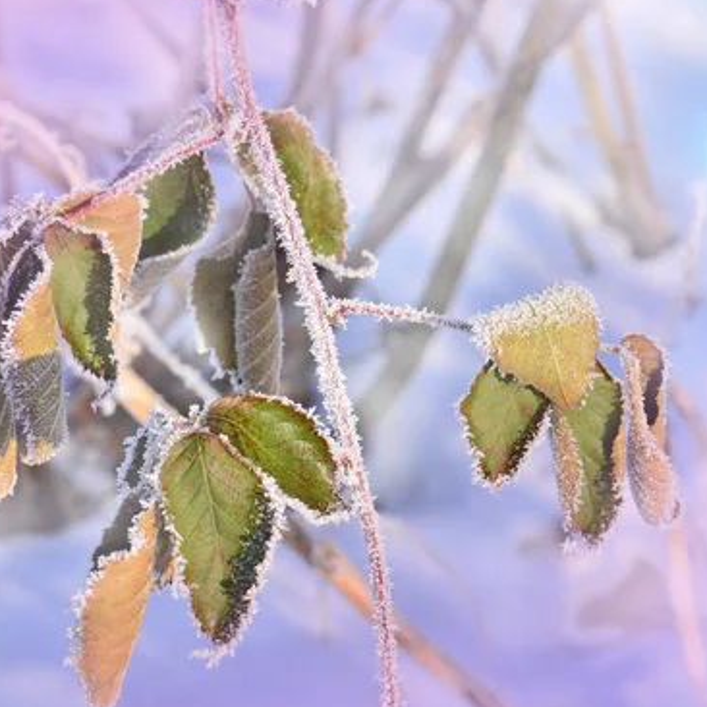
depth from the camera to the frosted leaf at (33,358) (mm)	351
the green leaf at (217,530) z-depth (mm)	349
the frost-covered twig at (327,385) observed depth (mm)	369
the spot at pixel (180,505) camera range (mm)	350
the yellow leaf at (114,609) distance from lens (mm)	335
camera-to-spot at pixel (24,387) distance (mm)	351
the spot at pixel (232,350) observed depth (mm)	431
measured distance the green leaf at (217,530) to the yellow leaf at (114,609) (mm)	28
